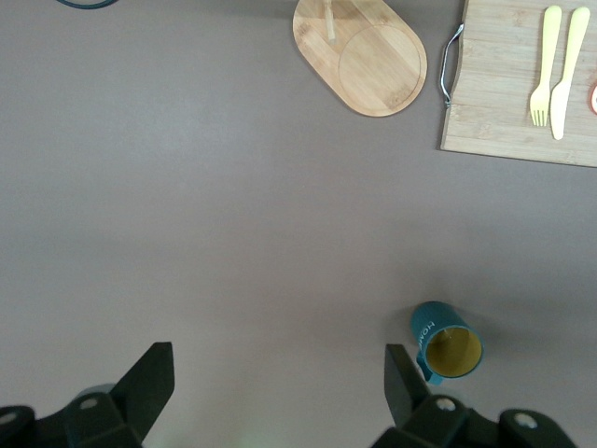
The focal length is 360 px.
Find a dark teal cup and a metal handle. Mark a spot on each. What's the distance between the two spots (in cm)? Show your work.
Dark teal cup: pixel (451, 345), depth ≈ 57.3 cm
Metal handle: pixel (459, 32), depth ≈ 51.2 cm
Offset across the image ≈ 46.8 cm
Depth offset = 57.3 - 51.2 = 6.1 cm
Straight-line distance = sqrt(offset across the image^2 + depth offset^2) = sqrt(46.8^2 + 6.1^2) = 47.2 cm
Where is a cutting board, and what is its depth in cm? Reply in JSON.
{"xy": [488, 117], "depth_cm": 52.4}
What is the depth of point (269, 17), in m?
0.534
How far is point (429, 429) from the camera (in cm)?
9.4
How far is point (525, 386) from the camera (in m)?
0.606
